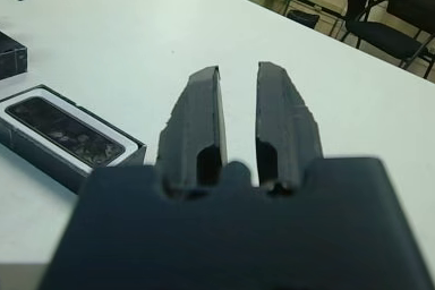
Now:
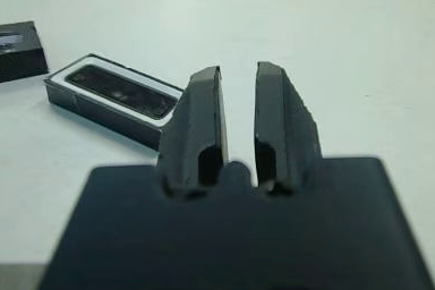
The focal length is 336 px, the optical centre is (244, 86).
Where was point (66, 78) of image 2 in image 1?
[7, 109]
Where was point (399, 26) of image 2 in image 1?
[362, 94]
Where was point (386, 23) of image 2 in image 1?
[350, 89]
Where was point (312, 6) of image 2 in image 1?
[282, 63]
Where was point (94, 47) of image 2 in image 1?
[50, 76]
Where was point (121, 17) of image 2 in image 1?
[87, 48]
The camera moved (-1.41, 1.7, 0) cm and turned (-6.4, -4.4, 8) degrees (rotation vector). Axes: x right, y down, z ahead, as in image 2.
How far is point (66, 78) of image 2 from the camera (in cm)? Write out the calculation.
Same point in image 1: (7, 109)
Lens distortion: small
Without the rotation = (7, 109) rotated by (6.4, 4.4, -8) degrees = (48, 101)
Parallax in y = 101 - 78 = 23 px
Pixels from centre = 101 - 86 = 15 px
Depth = (focal length × move down - pixels from centre × move ahead) / parallax = (336 × 1.7 - 15 × 0) / 23 = (571.2 - 0) / 23 = 571.2 / 23 = 24.8 cm
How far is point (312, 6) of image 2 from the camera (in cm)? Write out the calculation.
Same point in image 1: (282, 63)
Lens distortion: small
Without the rotation = (282, 63) rotated by (6.4, 4.4, -8) degrees = (303, 17)
Parallax in y = 17 - 6 = 11 px
Pixels from centre = 17 - 86 = -69 px
Depth = (focal length × move down - pixels from centre × move ahead) / parallax = (336 × 1.7 - (-69) × 0) / 11 = (571.2 - 0) / 11 = 571.2 / 11 = 51.9 cm
